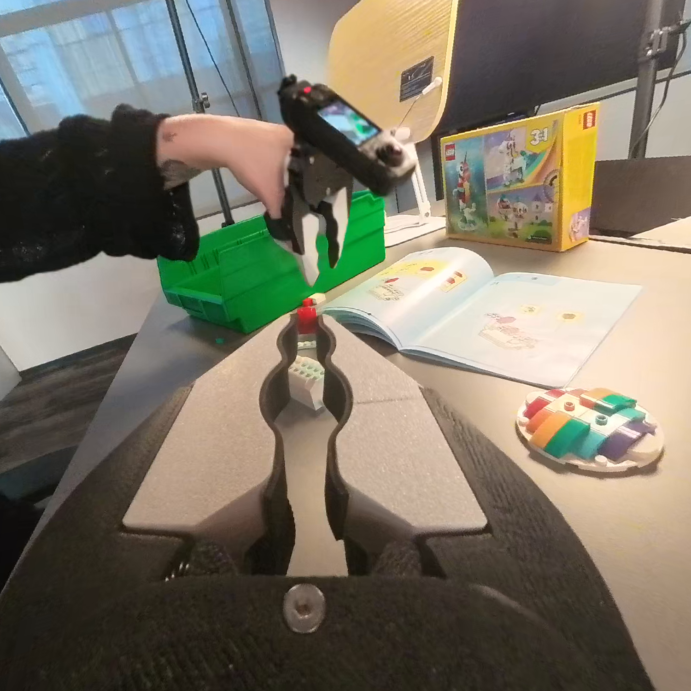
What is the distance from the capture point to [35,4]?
206.8 cm

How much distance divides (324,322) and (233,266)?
0.304m

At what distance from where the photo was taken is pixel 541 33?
61.96 inches

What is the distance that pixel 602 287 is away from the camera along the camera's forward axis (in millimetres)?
355

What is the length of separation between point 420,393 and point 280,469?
0.041 meters

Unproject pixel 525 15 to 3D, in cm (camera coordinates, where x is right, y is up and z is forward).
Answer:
(67.8, 126.2, 153.3)

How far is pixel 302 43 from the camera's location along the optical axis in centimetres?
136.6

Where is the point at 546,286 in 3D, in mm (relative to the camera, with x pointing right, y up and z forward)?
(186, 54, 372)

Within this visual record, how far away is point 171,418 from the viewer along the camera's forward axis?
0.082 m

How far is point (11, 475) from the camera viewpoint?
0.475 metres

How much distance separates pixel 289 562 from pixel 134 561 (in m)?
0.139

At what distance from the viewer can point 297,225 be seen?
356 millimetres

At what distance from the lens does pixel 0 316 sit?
2533mm

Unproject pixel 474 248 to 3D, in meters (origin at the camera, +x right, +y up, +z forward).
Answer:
(0.175, 0.133, 0.542)

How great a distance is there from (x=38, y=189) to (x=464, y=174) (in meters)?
0.503

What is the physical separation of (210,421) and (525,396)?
0.723 ft

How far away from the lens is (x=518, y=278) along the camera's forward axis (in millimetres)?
396
